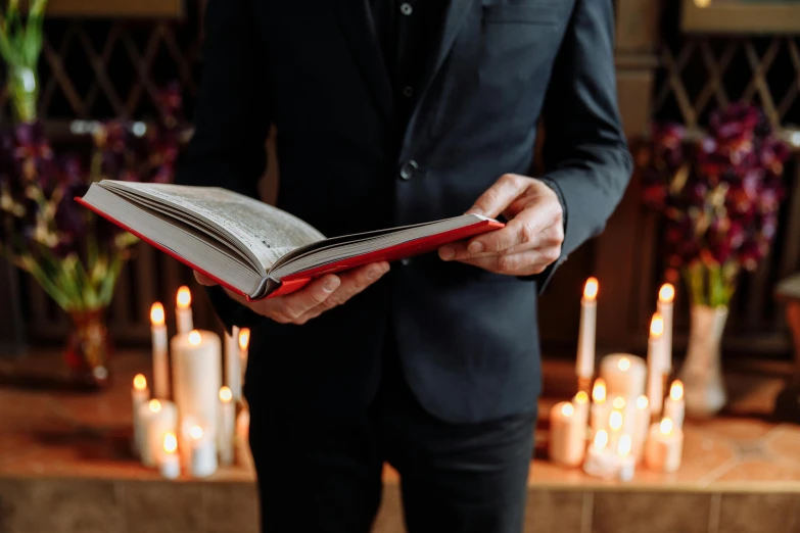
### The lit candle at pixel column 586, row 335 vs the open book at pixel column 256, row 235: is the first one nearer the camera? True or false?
false

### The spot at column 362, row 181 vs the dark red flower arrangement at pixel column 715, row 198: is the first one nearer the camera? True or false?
true

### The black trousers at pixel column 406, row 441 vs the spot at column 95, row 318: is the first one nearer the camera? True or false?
true

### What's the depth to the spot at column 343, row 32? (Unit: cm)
about 137.9 cm

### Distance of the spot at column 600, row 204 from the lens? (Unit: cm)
about 139.0 cm

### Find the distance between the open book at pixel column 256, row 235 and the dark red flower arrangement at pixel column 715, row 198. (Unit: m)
about 1.274 m

